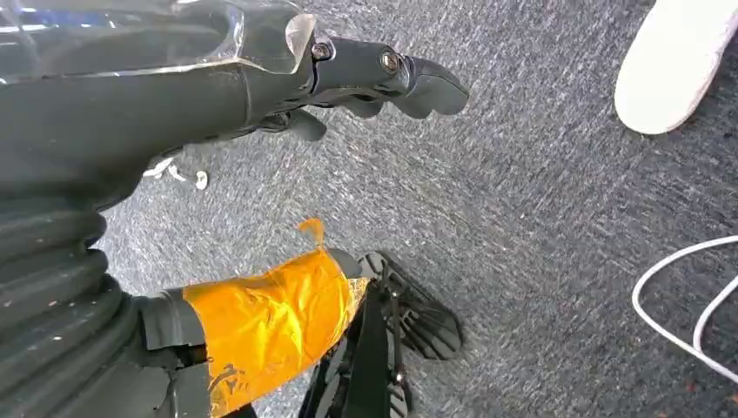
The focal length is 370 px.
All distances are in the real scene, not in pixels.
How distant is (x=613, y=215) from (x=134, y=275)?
1251 mm

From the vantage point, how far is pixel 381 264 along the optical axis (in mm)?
690

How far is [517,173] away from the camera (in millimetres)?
582

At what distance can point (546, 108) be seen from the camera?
0.559 meters

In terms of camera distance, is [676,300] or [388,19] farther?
[388,19]

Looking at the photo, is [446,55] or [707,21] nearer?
[707,21]

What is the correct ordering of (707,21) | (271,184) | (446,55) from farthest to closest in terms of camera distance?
1. (271,184)
2. (446,55)
3. (707,21)

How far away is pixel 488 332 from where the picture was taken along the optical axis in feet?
1.995

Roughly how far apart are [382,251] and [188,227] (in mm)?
589

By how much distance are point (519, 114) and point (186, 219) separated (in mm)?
856

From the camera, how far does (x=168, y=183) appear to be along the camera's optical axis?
102.6cm

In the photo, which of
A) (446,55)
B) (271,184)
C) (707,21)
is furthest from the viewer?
(271,184)

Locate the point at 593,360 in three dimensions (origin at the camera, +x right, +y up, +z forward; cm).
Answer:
(31.7, -21.6, 53.4)

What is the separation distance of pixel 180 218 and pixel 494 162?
832mm

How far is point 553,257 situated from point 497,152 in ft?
0.598

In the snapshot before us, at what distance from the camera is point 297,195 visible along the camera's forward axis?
805 millimetres

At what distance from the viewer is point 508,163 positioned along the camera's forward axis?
58.9 centimetres

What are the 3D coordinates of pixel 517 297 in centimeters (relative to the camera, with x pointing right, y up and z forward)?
(22.4, -13.6, 58.5)

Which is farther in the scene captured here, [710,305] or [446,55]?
[446,55]

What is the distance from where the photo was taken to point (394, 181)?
68.9 cm

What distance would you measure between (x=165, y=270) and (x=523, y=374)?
3.135ft

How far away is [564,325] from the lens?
55.3cm

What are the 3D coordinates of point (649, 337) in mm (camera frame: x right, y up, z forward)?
(373, -172, 501)
